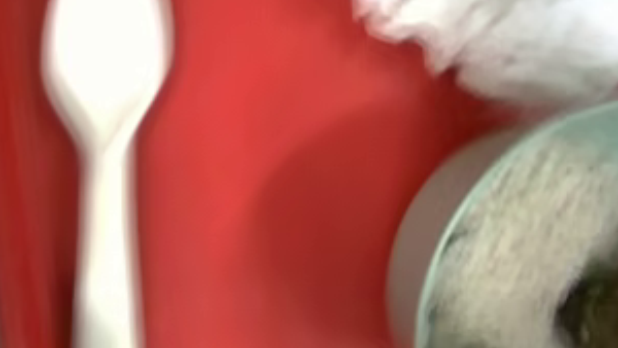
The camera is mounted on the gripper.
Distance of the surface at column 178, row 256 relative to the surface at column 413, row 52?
Around 9.6 centimeters
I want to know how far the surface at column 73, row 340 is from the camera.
Around 19.9 centimeters
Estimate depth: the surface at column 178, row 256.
Around 20.7 centimeters
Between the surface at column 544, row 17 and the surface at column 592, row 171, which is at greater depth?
The surface at column 592, row 171
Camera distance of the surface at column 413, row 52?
Around 21.9 centimeters
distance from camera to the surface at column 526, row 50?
Around 20.2 centimeters
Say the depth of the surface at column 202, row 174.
Around 20.5 centimeters
